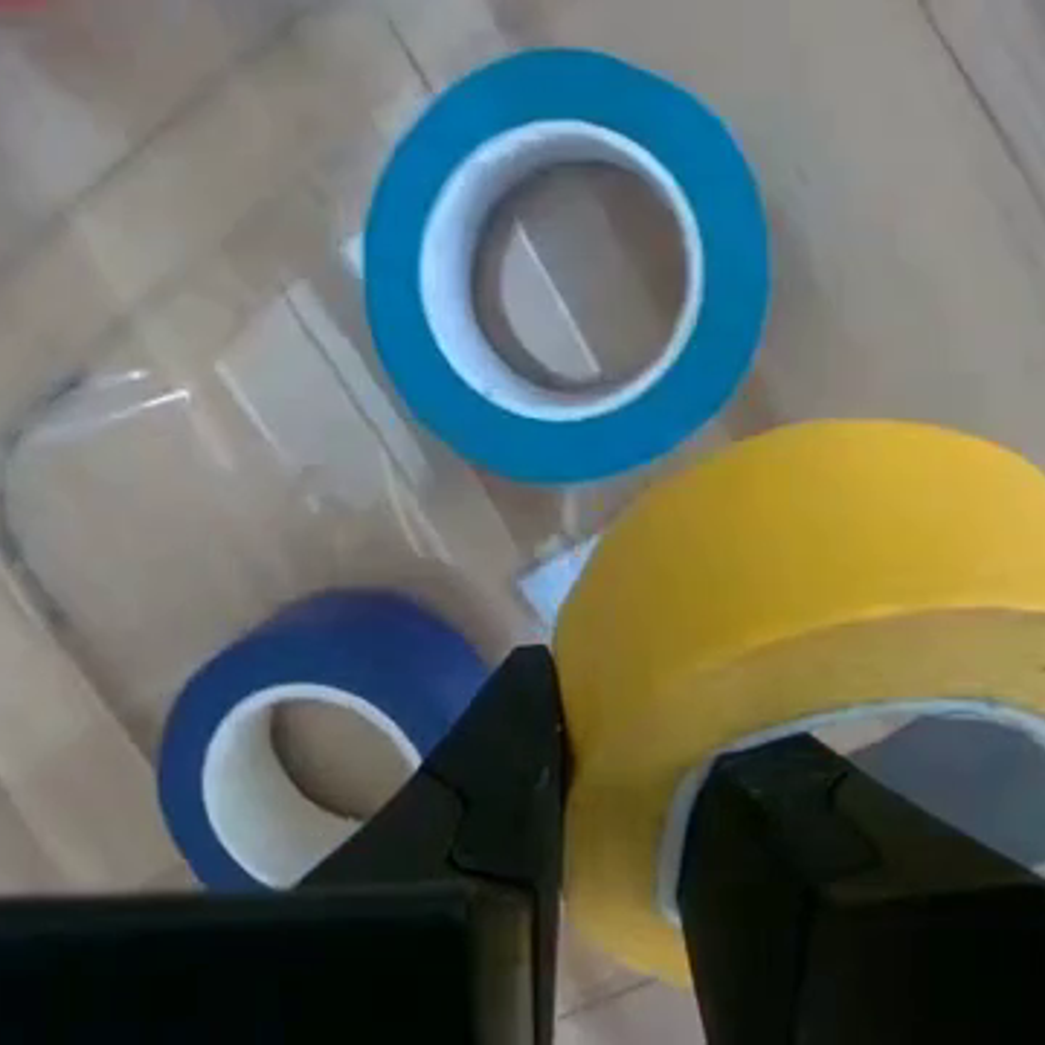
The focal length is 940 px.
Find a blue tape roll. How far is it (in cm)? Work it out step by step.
Location: (558, 105)
Opposite edges: (364, 265), (767, 265)
Size in the image = 767 - 364 = 403 px
Real size ≈ 5.9 cm
Depth = focal length × real size / size in the image = 940 × 5.9 / 403 = 13.8 cm
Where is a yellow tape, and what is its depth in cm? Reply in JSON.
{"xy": [863, 567], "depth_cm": 7.4}
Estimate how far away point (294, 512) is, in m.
0.186
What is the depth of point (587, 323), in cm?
16.7
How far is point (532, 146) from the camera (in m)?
0.138
